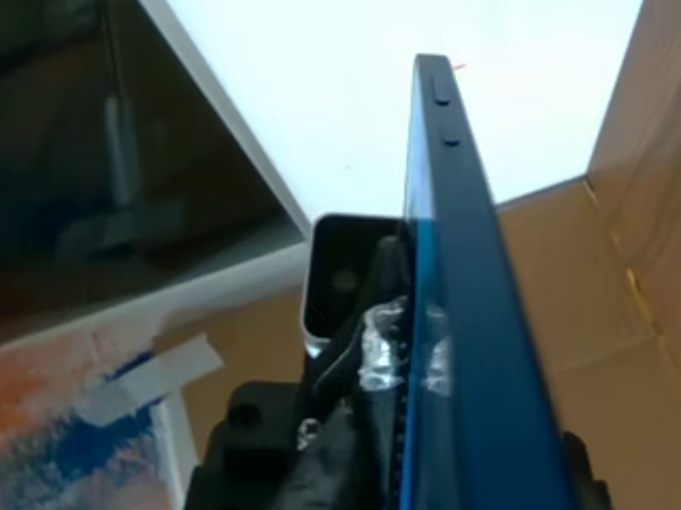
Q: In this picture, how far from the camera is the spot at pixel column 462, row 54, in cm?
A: I'd say 56.0 cm.
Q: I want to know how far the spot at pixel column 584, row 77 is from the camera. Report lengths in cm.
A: 65.0 cm from the camera.
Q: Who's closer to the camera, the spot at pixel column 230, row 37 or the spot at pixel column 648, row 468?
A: Pretty sure it's the spot at pixel column 230, row 37.
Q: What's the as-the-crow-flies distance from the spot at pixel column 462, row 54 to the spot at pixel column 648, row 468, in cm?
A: Straight line: 53.2 cm.
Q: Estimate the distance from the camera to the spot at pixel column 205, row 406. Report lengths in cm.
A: Its depth is about 85.9 cm.
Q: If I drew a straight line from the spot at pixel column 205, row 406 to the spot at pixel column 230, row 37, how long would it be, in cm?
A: 51.4 cm or so.
